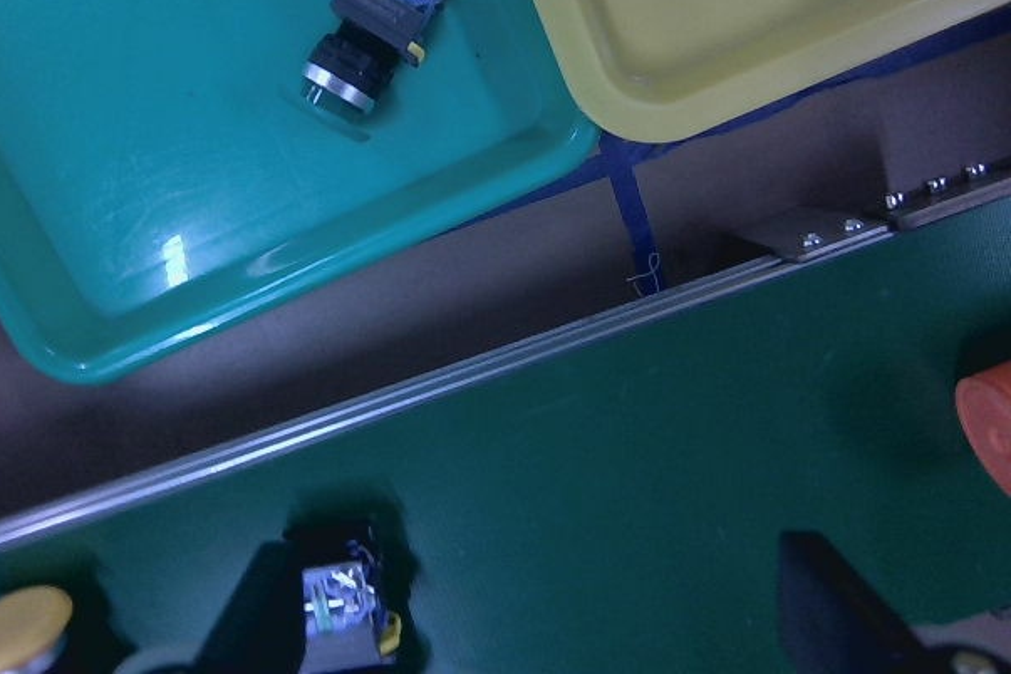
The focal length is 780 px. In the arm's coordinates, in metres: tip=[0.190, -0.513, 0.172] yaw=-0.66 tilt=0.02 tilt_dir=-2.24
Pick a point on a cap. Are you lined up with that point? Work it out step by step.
Cap: at (983, 396)
Going straight down, the gripper lands at: (513, 399)
Gap right in the picture ≈ 0.149 m
Gap up in the picture ≈ 0.003 m
Picture right, in the arm's axes = (cos(yaw), sin(yaw)) = (cos(-0.66), sin(-0.66)) = (0.790, -0.613)
Picture up, in the arm's axes = (-sin(yaw), cos(yaw)) = (0.613, 0.790)
Move = gap right × picture right + gap up × picture up = 0.149 × (0.790, -0.613) + 0.003 × (0.613, 0.790) = (0.120, -0.089) m
Target = tip + move = (0.190, -0.513) + (0.120, -0.089) = (0.310, -0.602) m
Length of the move = √(0.120² + (-0.089)²) = 0.149 m
Lined up (within 0.02 m)? 0.149 ≥ 0.02, so no
